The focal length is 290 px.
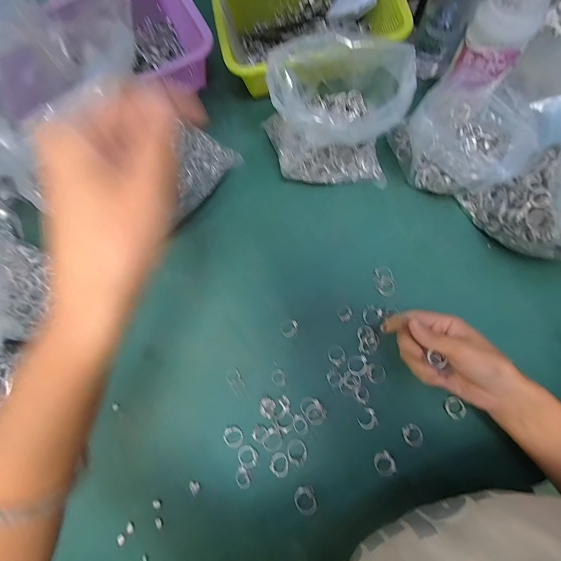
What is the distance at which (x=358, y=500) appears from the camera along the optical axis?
336 millimetres

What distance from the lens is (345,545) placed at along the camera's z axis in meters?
0.324

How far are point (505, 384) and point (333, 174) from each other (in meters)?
0.310

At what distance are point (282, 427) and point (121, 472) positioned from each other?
0.652 feet

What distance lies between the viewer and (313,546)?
1.050 ft

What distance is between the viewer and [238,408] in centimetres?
36.1

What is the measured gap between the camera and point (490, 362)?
271 mm

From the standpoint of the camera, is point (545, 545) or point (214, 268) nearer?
point (545, 545)

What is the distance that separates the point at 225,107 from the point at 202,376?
16.78 inches

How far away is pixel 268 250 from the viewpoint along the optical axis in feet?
1.399

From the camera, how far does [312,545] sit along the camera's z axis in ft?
1.051

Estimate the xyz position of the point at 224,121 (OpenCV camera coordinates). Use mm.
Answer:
(-91, -259, 478)

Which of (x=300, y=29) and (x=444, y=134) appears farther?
(x=300, y=29)

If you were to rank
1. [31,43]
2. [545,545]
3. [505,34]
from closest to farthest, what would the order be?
[545,545] < [505,34] < [31,43]

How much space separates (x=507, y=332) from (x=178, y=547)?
470 mm

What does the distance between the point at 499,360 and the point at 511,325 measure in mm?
143

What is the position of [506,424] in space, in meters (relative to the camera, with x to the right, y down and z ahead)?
(0.220, 0.140, 0.286)

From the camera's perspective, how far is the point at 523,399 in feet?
0.881

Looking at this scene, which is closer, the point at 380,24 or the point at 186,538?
the point at 186,538

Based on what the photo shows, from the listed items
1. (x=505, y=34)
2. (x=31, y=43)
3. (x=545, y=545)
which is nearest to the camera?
(x=545, y=545)

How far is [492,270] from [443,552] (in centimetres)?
32.3

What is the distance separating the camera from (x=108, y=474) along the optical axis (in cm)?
34.9

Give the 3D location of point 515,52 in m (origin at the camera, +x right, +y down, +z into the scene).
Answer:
(0.270, -0.261, 0.337)
